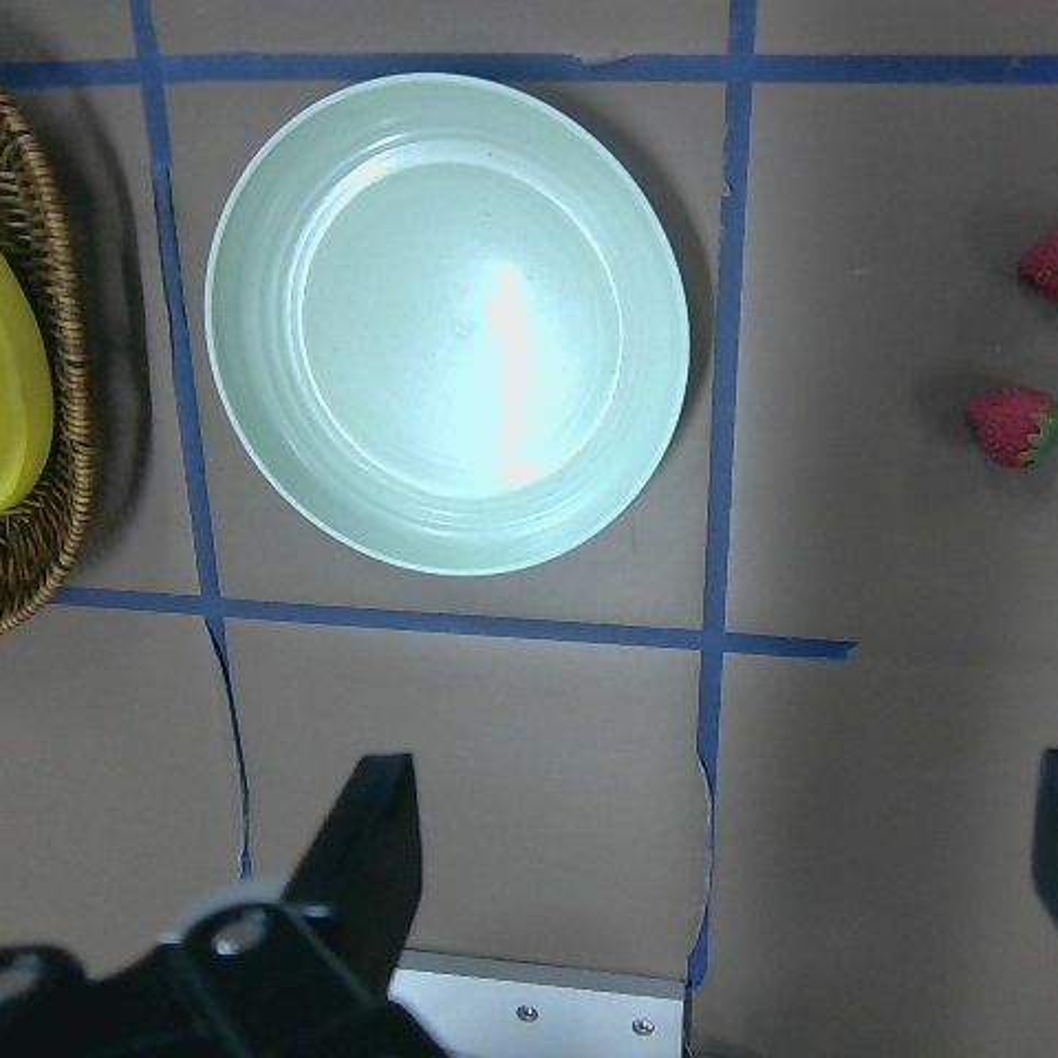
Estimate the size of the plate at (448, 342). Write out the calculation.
Actual size ≈ 19.6 cm
Opposite edges: (447, 76), (447, 571)
Apparent size = 571 - 76 = 495 px
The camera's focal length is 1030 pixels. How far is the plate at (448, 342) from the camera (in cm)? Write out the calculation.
Distance from the camera = focal length × actual size / apparent size = 1030 × 19.6 / 495 = 40.8 cm
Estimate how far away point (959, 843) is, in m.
0.475
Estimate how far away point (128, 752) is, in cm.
52.0
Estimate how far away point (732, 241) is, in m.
0.404
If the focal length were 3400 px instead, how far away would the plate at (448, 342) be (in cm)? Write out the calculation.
Distance from the camera = focal length × actual size / apparent size = 3400 × 19.6 / 495 = 134.6 cm
